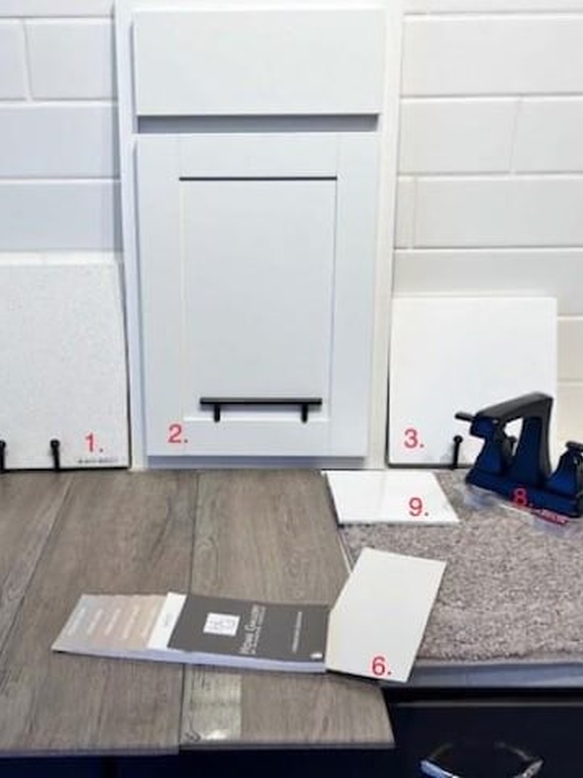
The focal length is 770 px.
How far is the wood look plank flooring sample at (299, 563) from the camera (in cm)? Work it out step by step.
Edges: (282, 471), (282, 748)
Physical span: about 31.2 cm
Span in pixels = 748 - 471 = 277 px
Distance = focal length * physical span / span in pixels = 770 * 31.2 / 277 = 86.7 cm
